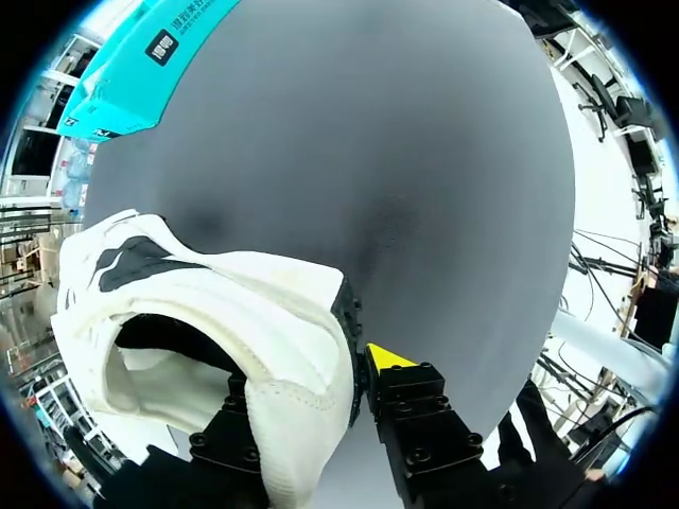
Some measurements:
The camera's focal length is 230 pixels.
depth from camera for point 297,170
[centimetres]

22.4 cm

Let me know the depth of point 318,182. [centimetres]

22.4 cm

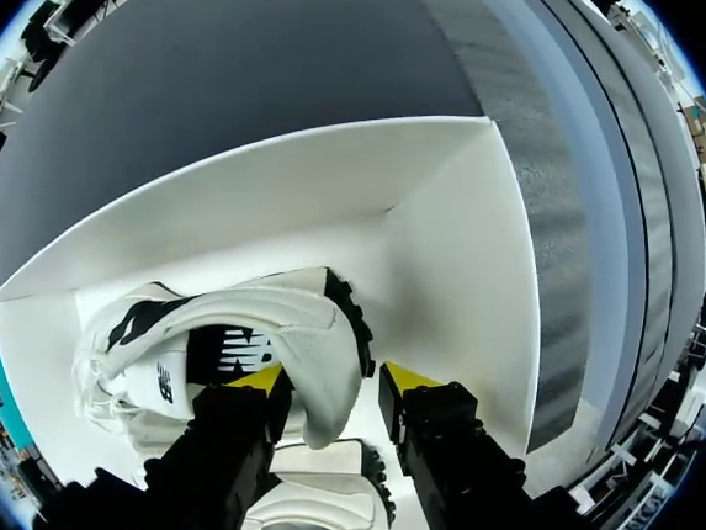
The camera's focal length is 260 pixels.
depth from camera for point 550,200
[centimetres]

19.7 cm

Let me know the depth of point 292,189. [centimetres]

8.4 cm

